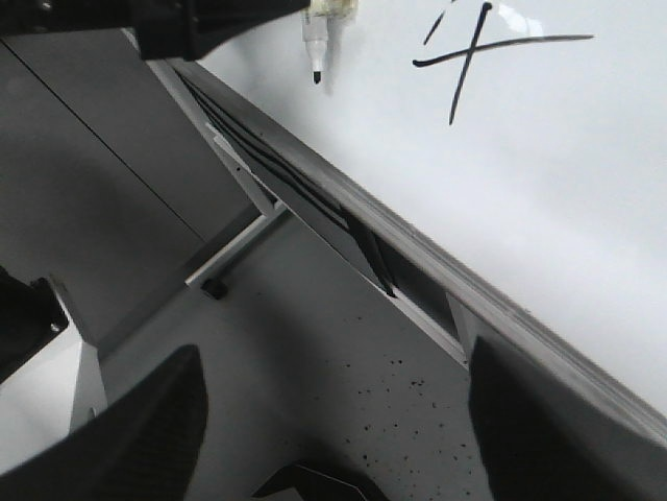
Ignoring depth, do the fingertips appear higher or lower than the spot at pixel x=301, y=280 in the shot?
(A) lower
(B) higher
A
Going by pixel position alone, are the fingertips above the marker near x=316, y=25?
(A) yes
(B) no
B
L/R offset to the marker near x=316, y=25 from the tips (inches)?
Left: 0.4in.
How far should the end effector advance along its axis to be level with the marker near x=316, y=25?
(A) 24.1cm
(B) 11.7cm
A
